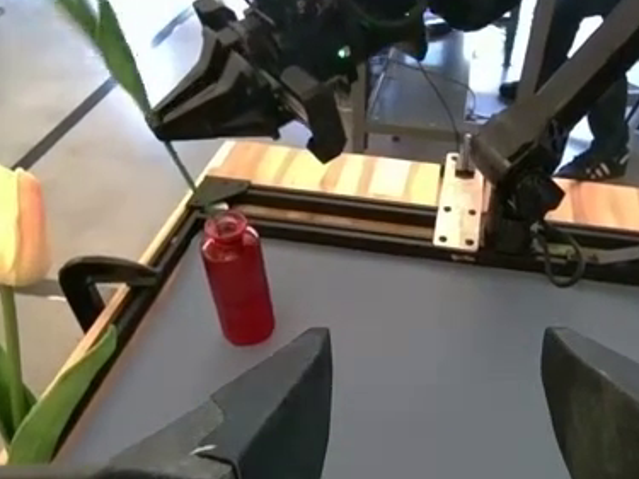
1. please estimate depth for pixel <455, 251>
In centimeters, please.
60.9cm.
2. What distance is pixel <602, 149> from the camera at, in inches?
82.8in.
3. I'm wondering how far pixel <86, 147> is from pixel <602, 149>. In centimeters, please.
210.3cm.
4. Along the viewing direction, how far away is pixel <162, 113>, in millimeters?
385mm.
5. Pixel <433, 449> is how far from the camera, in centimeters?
44.9cm.
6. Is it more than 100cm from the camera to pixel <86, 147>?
Yes.
